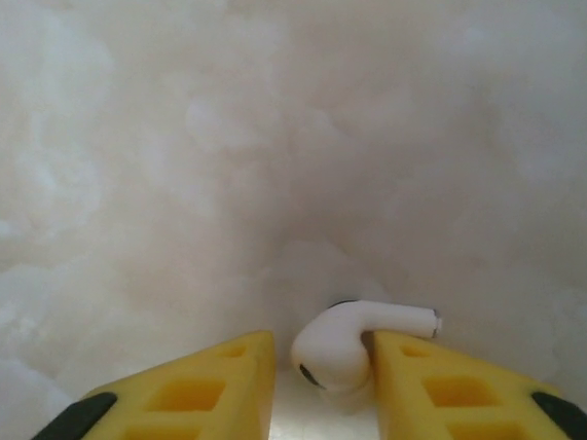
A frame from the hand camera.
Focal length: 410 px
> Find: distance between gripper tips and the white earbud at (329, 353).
The fingertips are 0.3 inches from the white earbud at (329, 353).
